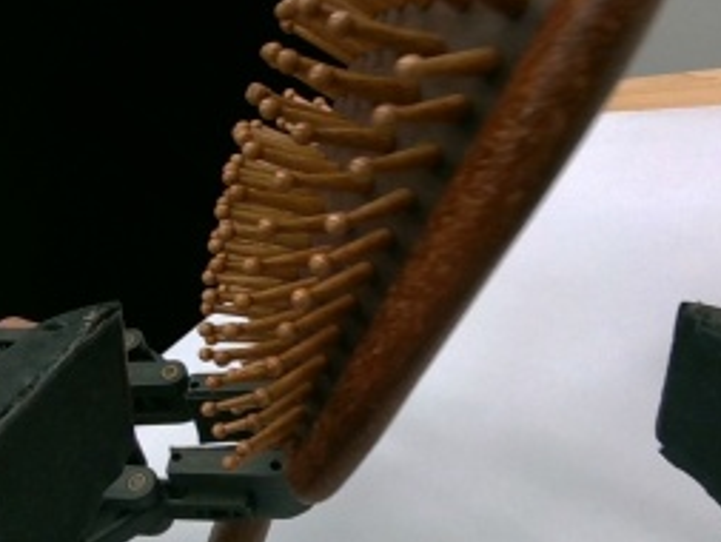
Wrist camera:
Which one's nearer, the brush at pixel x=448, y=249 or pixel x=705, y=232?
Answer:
Going with the brush at pixel x=448, y=249.
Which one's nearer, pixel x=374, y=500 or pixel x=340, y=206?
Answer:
Going with pixel x=340, y=206.
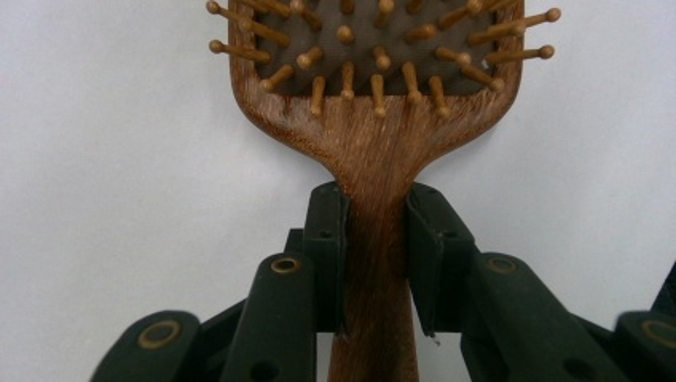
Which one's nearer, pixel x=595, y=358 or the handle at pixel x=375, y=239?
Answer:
Going with pixel x=595, y=358.
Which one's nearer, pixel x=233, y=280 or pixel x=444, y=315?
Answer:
Going with pixel x=444, y=315.
